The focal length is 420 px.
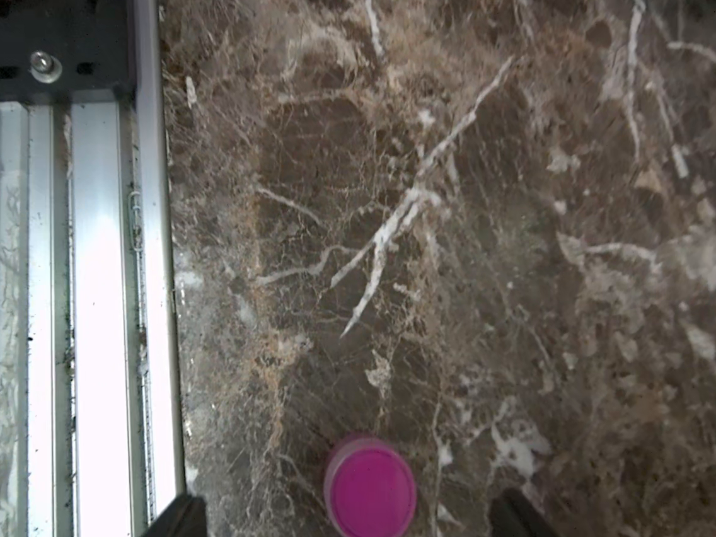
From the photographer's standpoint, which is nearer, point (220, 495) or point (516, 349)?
point (220, 495)

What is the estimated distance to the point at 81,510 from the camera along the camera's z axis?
0.17m

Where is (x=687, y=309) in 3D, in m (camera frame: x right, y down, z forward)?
(0.169, 0.020, 0.224)

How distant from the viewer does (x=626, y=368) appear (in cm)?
21.2

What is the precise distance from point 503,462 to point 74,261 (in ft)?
0.70

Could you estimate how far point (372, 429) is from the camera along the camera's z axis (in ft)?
0.62

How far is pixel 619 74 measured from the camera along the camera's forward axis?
247mm

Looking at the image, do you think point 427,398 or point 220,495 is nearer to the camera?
point 220,495

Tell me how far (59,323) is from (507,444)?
207mm

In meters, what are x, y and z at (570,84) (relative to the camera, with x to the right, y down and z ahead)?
(0.118, -0.095, 0.242)

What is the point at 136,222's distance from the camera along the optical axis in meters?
0.19

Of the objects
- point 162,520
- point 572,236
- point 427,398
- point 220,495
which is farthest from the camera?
point 572,236

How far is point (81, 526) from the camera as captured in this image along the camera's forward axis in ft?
0.54

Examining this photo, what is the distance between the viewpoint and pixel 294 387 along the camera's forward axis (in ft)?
0.62

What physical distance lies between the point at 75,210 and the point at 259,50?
0.381ft

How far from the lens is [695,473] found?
0.677ft

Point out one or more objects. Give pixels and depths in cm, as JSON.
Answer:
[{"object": "pink jar", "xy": [371, 502], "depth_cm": 15.2}]

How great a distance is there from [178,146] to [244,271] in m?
0.07
